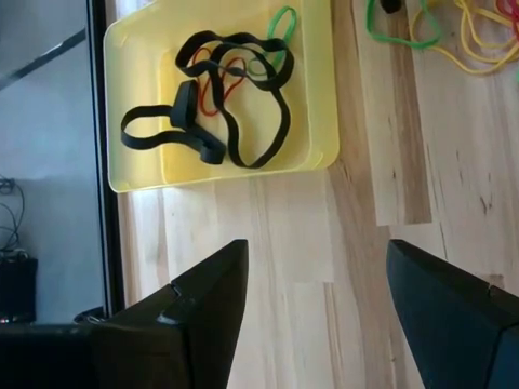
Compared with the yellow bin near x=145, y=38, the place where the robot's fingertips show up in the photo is lower.
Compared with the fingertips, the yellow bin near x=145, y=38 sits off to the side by 18 centimeters left.
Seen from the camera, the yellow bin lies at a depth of 41 centimeters.
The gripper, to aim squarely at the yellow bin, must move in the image up.
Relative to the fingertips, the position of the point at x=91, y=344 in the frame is lower.
